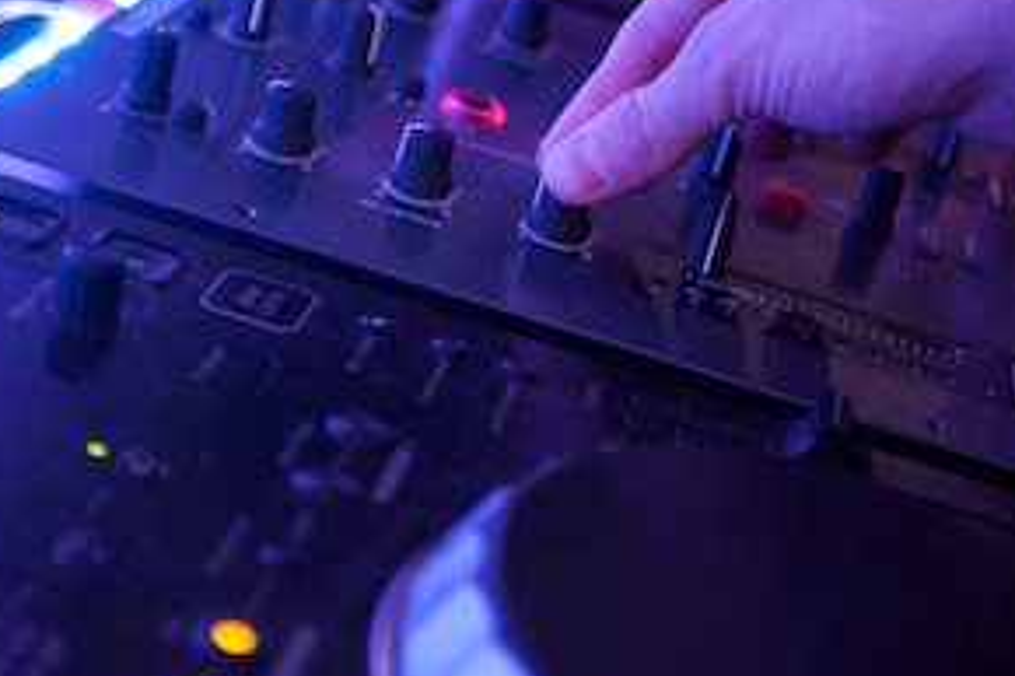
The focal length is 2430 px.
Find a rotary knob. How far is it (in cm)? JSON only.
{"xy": [82, 309], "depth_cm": 44.3}
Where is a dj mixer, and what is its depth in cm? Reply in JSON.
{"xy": [652, 274], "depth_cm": 53.0}
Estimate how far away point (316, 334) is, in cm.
46.7
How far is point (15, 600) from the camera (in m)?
0.389
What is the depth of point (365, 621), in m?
0.400
